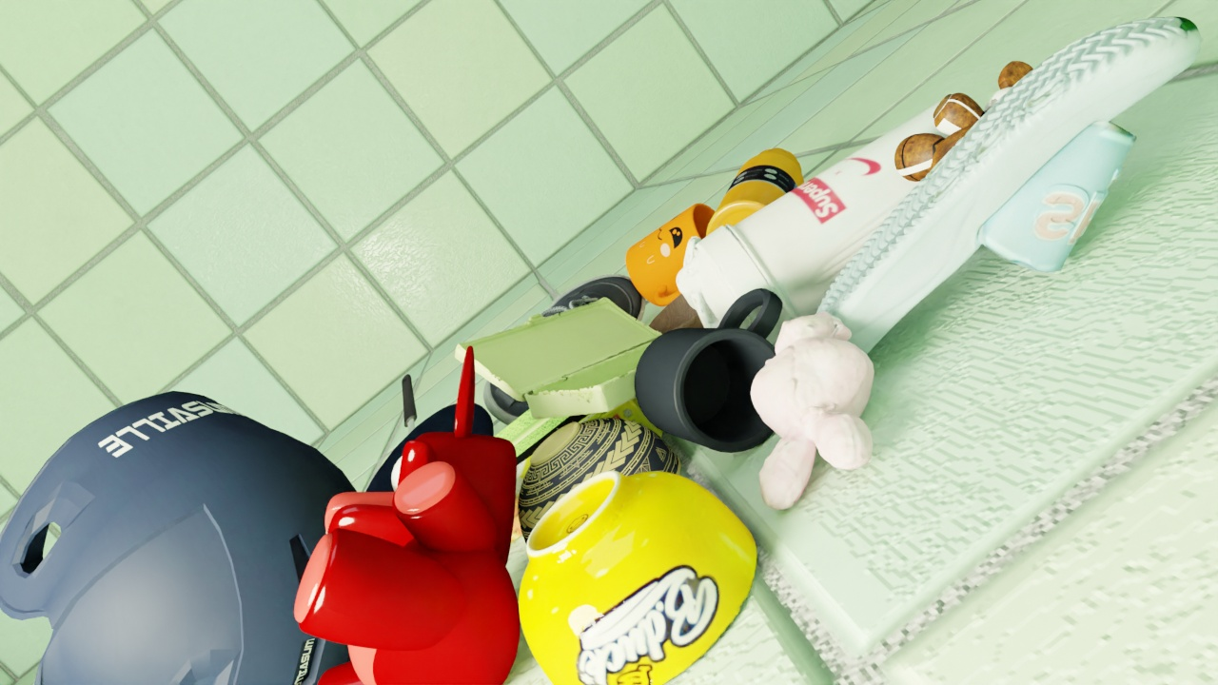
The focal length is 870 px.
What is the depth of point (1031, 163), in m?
0.43
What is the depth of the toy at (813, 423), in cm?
44.2
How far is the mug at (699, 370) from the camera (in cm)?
53.5
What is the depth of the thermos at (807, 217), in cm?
60.8
